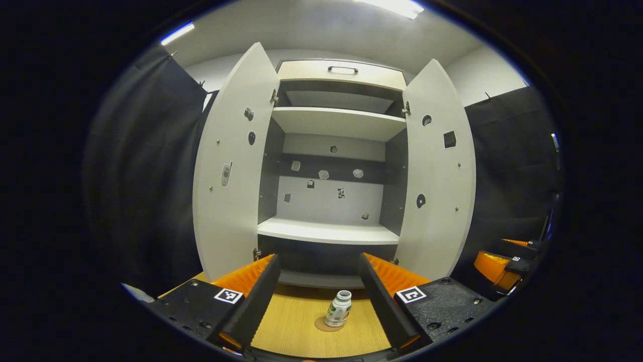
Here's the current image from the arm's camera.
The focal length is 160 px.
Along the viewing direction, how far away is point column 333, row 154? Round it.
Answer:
73 centimetres
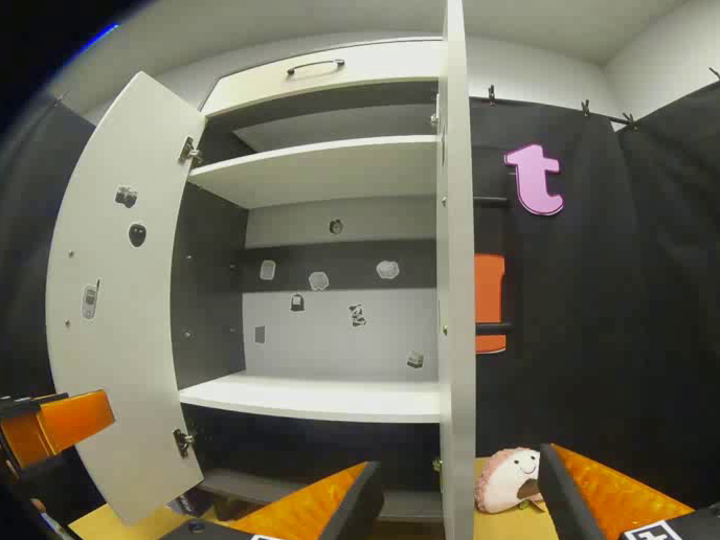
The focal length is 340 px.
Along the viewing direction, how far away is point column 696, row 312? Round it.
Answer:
60 centimetres
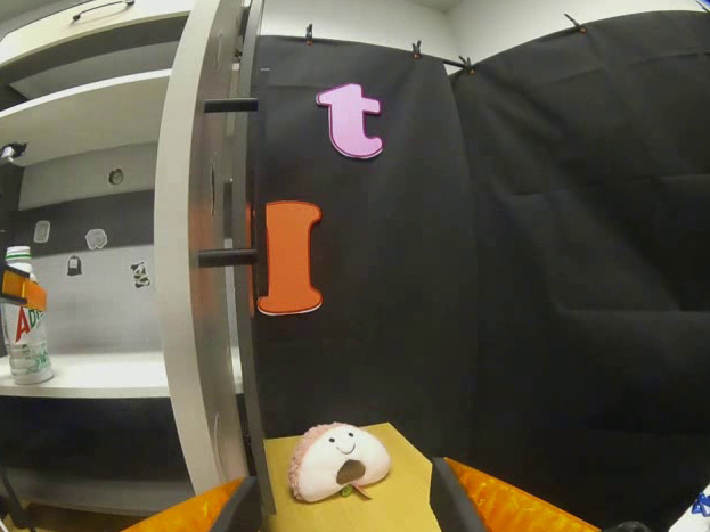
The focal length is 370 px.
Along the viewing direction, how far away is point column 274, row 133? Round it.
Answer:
94 centimetres
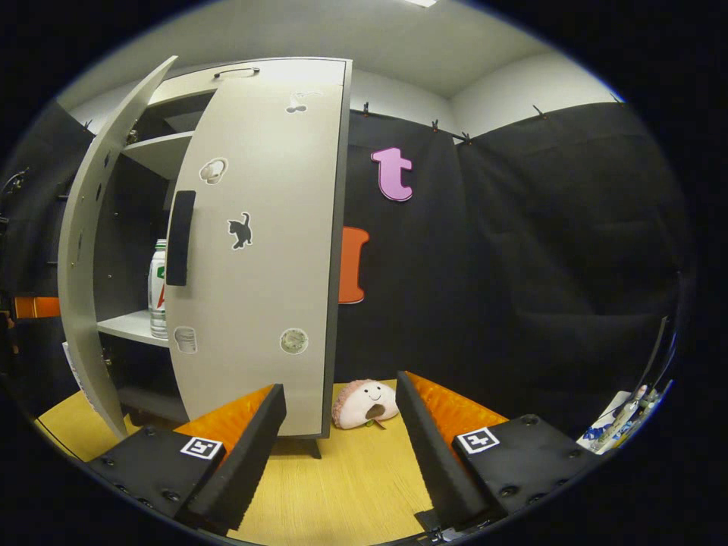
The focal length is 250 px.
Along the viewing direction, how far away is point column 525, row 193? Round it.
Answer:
83 centimetres
